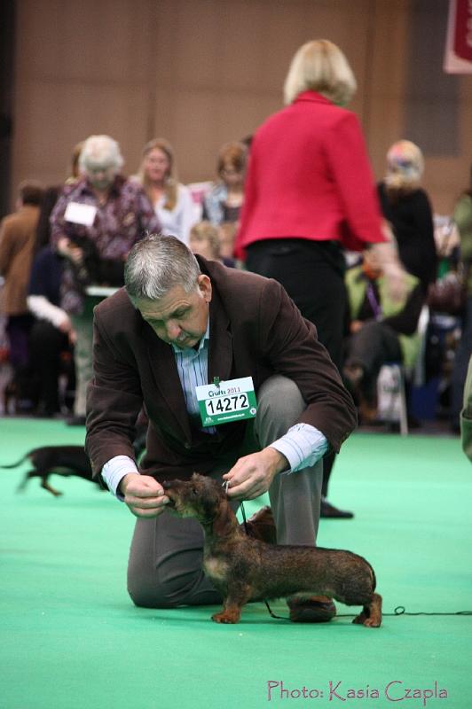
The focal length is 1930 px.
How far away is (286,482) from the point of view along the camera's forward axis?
162 inches

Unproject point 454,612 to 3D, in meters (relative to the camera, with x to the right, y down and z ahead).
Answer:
(0.49, 0.58, 4.35)

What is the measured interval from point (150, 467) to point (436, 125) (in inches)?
673

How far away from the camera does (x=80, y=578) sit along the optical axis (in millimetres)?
4837

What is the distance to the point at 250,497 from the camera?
3.93m

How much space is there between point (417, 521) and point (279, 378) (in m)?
2.59

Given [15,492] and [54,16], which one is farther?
[54,16]

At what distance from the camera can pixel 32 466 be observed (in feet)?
23.9

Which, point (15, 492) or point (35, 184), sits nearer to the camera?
point (15, 492)

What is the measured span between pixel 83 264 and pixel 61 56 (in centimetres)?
1104

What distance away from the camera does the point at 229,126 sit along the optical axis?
21.4 m

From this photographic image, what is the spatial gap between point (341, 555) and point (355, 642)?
8.7 inches

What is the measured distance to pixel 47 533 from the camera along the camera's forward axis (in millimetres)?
5969

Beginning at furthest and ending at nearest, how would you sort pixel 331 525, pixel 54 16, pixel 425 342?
1. pixel 54 16
2. pixel 425 342
3. pixel 331 525

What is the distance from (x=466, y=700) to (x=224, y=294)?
1264 mm

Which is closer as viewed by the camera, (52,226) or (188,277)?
(188,277)

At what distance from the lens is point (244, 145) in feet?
38.5

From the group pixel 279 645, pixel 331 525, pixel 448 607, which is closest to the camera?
pixel 279 645

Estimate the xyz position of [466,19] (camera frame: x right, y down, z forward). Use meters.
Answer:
(1.29, -1.88, 10.81)

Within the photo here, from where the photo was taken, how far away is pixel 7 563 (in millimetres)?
5095

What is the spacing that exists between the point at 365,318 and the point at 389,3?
9305mm

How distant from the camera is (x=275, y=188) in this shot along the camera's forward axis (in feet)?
21.6

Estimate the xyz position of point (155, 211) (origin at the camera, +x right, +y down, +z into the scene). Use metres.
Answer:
(-0.48, -0.85, 11.49)
